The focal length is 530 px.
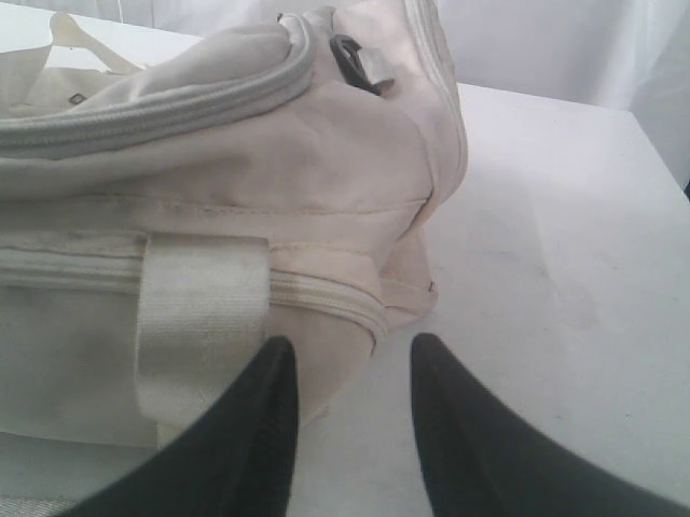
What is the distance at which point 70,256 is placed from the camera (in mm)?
173

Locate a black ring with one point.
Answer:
(349,59)

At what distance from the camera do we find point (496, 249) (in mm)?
427

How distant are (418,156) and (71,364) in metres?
0.15

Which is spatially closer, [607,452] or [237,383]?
[237,383]

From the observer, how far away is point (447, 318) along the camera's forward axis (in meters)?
0.36

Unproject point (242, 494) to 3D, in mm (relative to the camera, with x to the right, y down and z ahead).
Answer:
(-13, 33, 68)

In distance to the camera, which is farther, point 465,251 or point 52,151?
point 465,251

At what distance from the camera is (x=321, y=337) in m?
0.20

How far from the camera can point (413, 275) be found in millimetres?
356

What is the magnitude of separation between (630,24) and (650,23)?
25mm

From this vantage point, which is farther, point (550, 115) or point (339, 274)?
point (550, 115)

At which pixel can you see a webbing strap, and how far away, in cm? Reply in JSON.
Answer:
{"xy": [199, 312], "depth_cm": 17.3}

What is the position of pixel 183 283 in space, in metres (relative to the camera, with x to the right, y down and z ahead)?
(-0.052, 0.016, 0.175)

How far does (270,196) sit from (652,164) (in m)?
0.52

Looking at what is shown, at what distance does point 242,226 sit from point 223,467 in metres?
0.13

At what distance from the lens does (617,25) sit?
687 millimetres

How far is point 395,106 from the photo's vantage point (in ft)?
0.74

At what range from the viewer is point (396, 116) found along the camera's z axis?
0.22m
